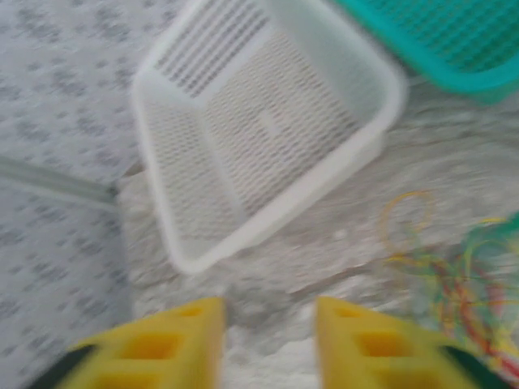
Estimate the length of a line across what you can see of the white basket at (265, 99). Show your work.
Physical size ≈ 26.8 cm
Edges: (150, 178), (354, 26)
Size in the image = √((354 - 150)² + (178 - 26)²) = 254 px
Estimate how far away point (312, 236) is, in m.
0.353
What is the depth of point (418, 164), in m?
0.306
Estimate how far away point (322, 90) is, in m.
0.388
